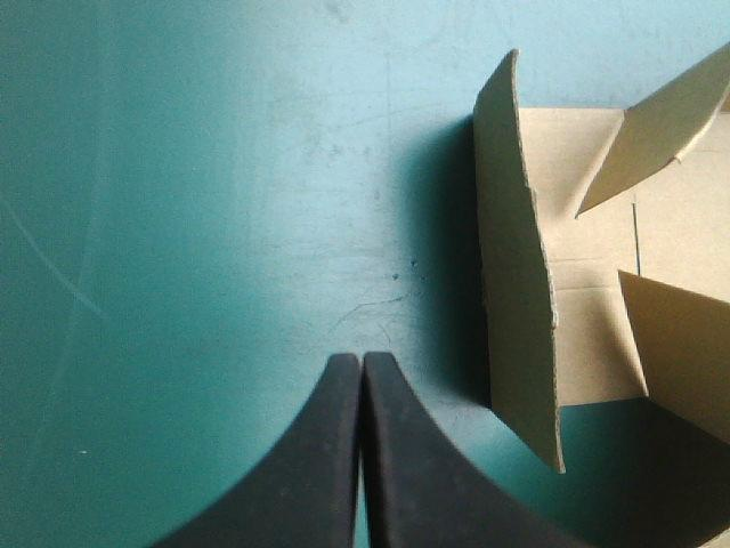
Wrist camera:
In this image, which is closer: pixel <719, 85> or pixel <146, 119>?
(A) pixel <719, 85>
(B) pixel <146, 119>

A

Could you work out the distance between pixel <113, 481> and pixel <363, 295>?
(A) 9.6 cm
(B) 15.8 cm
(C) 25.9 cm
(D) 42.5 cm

B

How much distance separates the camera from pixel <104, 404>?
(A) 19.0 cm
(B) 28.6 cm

B

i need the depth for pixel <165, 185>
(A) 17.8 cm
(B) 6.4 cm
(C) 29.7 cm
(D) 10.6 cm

C

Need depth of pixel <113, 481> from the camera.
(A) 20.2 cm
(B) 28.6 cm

B

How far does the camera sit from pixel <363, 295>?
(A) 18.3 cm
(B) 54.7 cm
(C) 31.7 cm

C

